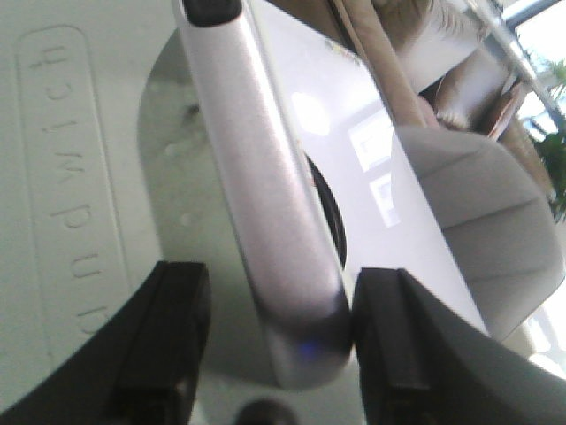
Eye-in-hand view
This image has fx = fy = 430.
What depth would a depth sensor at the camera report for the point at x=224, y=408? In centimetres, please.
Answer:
13.5 cm
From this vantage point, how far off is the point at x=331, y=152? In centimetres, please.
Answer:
65.5 cm
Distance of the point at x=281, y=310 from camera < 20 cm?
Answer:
yes
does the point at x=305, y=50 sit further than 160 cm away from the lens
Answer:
no
